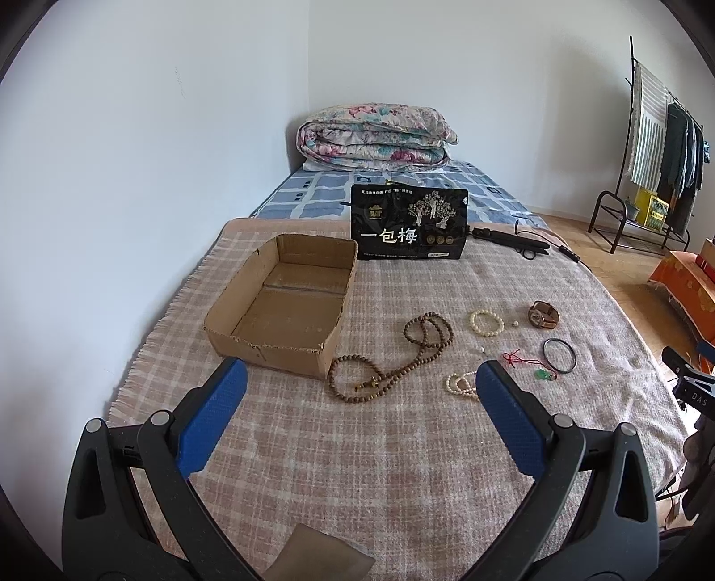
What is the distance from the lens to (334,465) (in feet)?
0.79

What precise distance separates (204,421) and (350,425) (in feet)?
0.80

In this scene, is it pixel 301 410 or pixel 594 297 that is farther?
pixel 594 297

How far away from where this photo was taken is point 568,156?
1447 millimetres

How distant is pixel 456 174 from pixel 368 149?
0.47 meters

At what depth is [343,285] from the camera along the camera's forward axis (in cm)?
47.8

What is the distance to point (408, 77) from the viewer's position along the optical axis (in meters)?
1.30

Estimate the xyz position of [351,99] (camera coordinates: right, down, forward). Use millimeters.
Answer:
(-44, -1094, 1398)

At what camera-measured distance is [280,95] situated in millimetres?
937

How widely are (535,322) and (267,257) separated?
0.49m

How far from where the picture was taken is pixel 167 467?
0.142ft

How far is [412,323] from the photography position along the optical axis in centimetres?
40.9

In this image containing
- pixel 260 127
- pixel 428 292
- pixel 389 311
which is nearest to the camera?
pixel 389 311

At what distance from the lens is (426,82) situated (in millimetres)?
1308

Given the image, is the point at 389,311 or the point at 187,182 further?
the point at 187,182

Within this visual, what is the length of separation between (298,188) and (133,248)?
2.492ft

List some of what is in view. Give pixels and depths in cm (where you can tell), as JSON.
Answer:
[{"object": "green pendant", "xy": [544, 375], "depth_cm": 31.4}, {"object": "brown watch", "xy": [543, 313], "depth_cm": 41.6}, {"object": "pearl strand", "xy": [460, 384]}, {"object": "empty cardboard box", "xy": [286, 294], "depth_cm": 45.2}, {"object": "black snack bag", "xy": [409, 223], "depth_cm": 52.5}, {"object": "cream bead bracelet", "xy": [486, 322]}]

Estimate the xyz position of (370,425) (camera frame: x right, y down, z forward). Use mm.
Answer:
(12, 161, 279)
